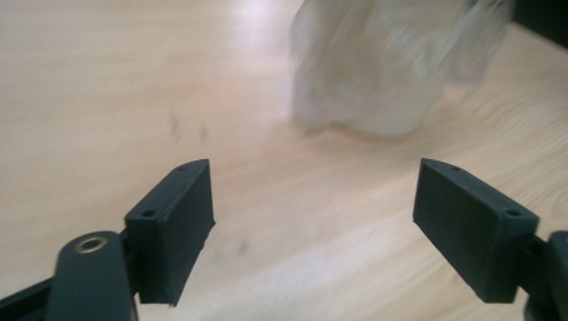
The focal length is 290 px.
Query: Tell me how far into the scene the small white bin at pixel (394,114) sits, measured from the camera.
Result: The small white bin at pixel (394,114) sits about 0.23m away.
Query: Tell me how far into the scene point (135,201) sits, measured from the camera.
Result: Point (135,201) sits about 0.18m away.
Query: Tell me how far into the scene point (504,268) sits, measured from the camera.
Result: Point (504,268) sits about 0.07m away.
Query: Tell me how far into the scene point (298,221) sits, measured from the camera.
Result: Point (298,221) sits about 0.19m away.
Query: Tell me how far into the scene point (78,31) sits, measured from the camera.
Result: Point (78,31) sits about 0.29m away.
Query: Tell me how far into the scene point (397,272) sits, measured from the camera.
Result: Point (397,272) sits about 0.18m away.
